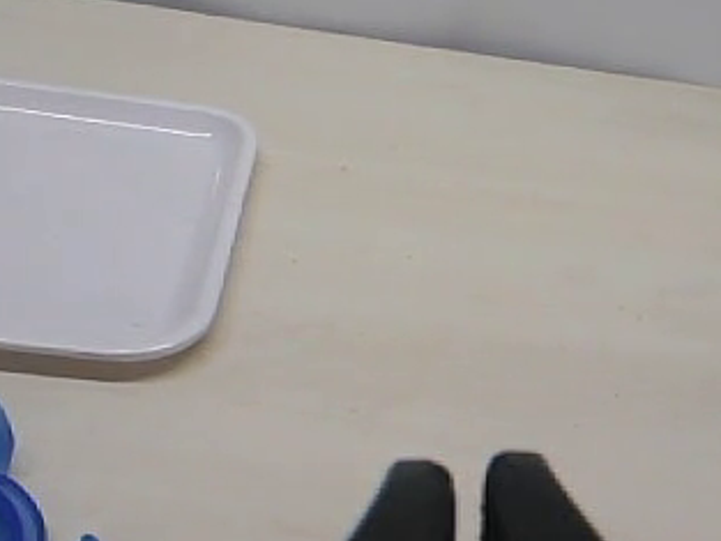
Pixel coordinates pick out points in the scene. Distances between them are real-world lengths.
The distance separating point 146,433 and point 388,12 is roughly 39.4 cm.
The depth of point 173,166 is 54.4 cm.
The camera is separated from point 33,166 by 52.8 cm.
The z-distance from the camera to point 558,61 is 72.6 cm.
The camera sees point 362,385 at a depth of 43.3 cm.
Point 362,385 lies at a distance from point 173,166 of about 17.0 cm.
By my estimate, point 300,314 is 46.4 cm from the camera.
